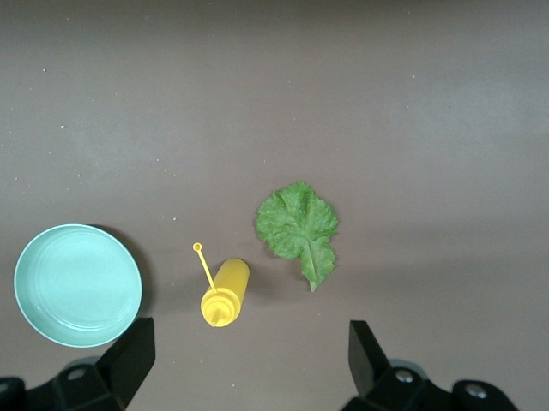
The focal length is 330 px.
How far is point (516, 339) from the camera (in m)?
0.54
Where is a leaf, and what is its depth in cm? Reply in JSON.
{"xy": [296, 222], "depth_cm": 51.7}
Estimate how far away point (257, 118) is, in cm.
51.0
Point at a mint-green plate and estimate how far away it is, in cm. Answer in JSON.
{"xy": [77, 282], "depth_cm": 53.3}
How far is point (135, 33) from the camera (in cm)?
49.8
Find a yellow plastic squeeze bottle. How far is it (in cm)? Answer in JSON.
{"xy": [224, 297], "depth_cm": 38.7}
